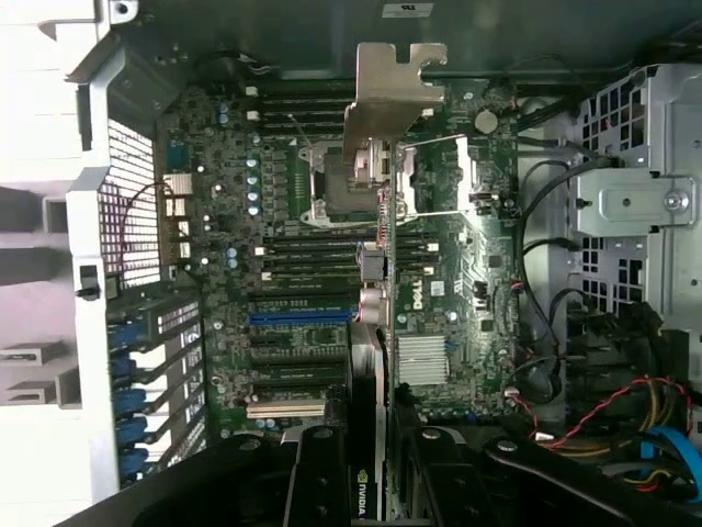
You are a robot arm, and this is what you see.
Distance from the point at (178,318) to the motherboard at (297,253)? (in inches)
4.4 in
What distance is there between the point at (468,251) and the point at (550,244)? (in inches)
3.2 in
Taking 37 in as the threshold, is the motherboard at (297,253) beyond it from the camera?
No
